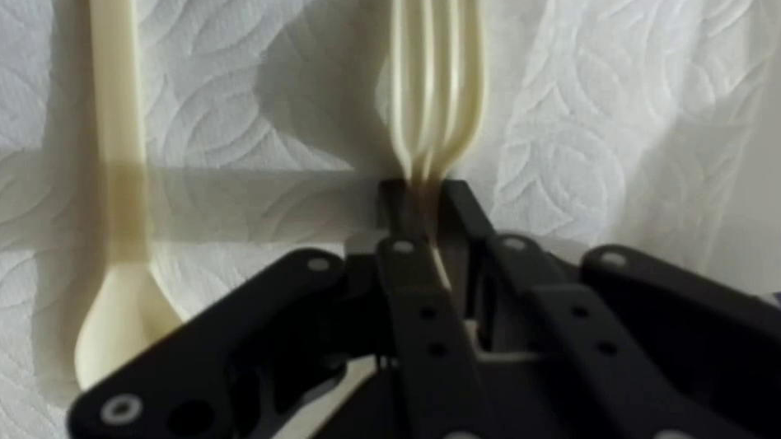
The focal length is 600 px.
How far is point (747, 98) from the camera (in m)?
0.17
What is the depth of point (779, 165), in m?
0.18
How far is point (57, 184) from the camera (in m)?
0.16
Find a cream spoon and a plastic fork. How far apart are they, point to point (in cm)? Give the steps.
Cream spoon: at (116, 98), depth ~ 15.2 cm
Plastic fork: at (437, 58), depth ~ 15.4 cm
Difference in the image plane ~ 8.2 cm
Depth difference = 15.4 - 15.2 = 0.2 cm
Total distance = sqrt(difference in the image plane**2 + depth difference**2) = sqrt(8.2**2 + 0.2**2) = 8.2 cm
